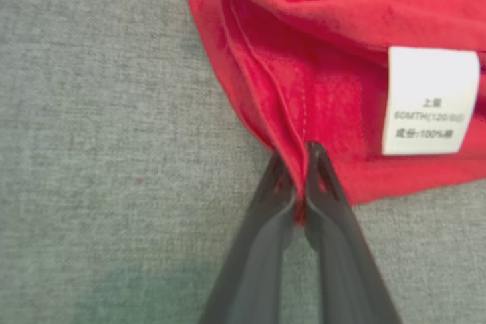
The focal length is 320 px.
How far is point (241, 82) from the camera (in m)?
0.102
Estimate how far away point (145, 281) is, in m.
0.083
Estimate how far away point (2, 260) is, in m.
0.077
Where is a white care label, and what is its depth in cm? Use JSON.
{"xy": [429, 102], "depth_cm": 9.4}
